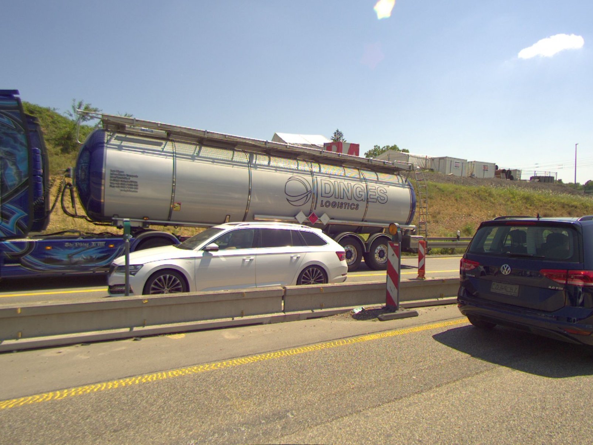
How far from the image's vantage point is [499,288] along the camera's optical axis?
12.7ft

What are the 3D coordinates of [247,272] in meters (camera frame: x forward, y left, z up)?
(6.77, 0.91, -0.88)

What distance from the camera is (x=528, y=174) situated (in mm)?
65366

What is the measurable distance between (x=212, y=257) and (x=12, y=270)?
4.50 m

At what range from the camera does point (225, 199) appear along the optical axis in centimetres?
982

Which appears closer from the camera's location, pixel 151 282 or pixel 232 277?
pixel 151 282

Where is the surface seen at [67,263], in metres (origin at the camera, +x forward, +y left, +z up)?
(7.90, 5.01, -0.86)

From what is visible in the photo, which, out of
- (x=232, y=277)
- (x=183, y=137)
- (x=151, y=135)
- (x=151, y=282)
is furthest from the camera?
(x=183, y=137)

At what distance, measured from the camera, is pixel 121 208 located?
895 centimetres

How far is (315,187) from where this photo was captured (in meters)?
11.0

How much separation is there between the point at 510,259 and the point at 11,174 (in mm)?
8965

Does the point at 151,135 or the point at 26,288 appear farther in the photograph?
the point at 151,135

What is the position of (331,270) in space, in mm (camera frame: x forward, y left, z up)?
(7676, -724, -967)

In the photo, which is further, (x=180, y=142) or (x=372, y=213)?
(x=372, y=213)

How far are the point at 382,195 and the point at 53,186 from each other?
919 centimetres

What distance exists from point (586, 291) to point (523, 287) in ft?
2.30

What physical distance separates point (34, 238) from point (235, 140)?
539 cm

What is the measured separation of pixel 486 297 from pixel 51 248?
823 centimetres

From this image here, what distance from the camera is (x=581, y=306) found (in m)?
3.63

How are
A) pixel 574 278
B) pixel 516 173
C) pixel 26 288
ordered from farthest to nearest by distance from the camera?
pixel 516 173
pixel 26 288
pixel 574 278

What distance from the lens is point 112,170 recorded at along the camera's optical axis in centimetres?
845

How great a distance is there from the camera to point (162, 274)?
20.2 ft

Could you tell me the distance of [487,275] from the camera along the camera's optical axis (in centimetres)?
399
